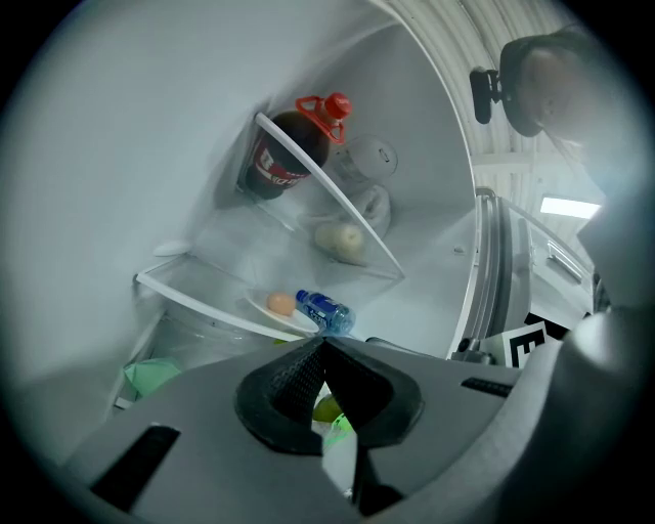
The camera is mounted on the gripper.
> The surface at (204, 338) vs the surface at (237, 157): is the first one farther from the camera? Answer yes or no.
Yes
> Is the surface at (224, 176) less than 16 centimeters out from the lens? Answer yes or no.
No
> From the camera, how far is the surface at (190, 321)? Tell me briefly.
Around 31.1 centimeters.
> Is the surface at (363, 292) nearer to the camera than the surface at (291, 168), or the other way round? Answer in a sentence.
The surface at (291, 168) is closest.
> What distance is there between the surface at (363, 292) and the surface at (204, 338)? Tell me briefly.
Close to 45.6 centimeters.
> From where this photo was taken, how far away is the surface at (293, 302)? Tell me briefly.
Roughly 28.4 centimeters from the viewpoint.
